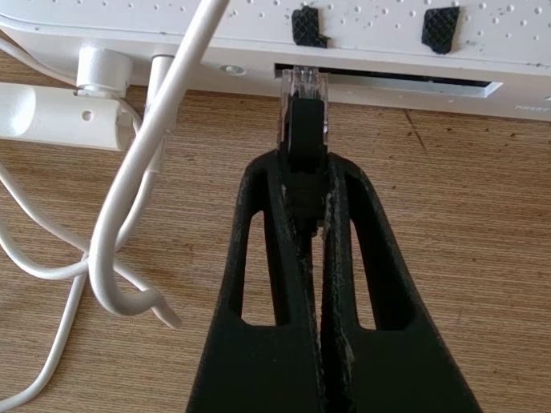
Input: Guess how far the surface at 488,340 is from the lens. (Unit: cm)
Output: ~14.6cm.
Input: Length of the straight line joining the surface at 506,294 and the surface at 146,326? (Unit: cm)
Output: ~10.2cm.
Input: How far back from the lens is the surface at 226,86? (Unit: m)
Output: ~0.150m.
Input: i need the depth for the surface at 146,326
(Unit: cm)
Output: ~14.9cm.
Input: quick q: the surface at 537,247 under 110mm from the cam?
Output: No.
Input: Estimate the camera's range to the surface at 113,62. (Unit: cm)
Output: ~13.3cm.
